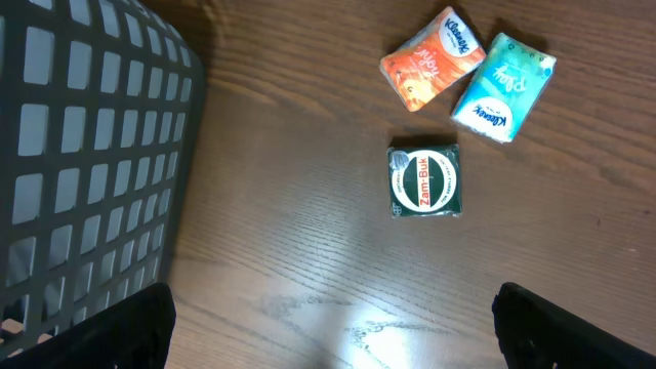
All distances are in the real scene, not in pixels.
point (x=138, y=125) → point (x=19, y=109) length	8.8 cm
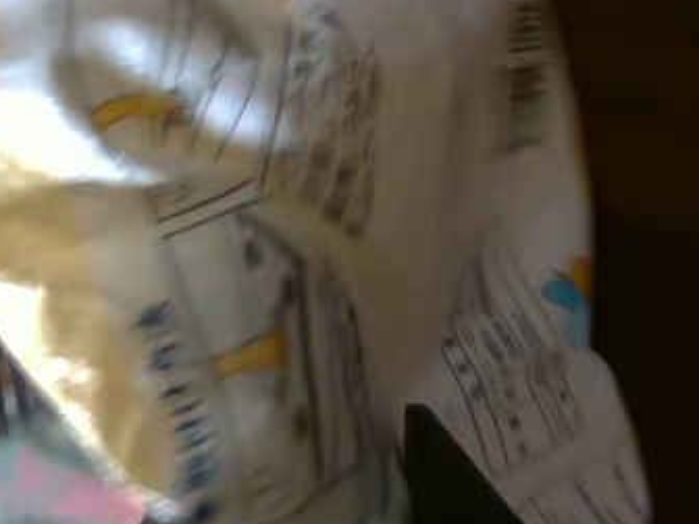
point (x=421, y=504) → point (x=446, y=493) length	0.4 cm
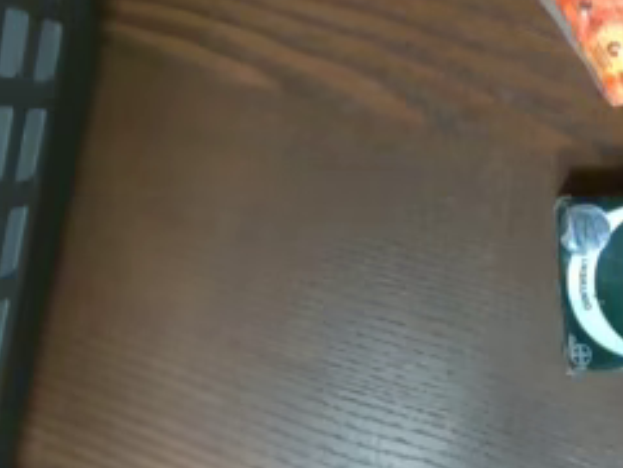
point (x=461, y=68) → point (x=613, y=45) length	6.3 cm
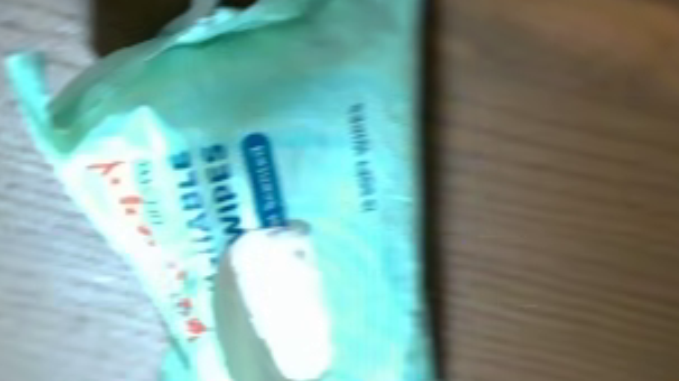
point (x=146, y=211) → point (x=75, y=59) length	4.6 cm
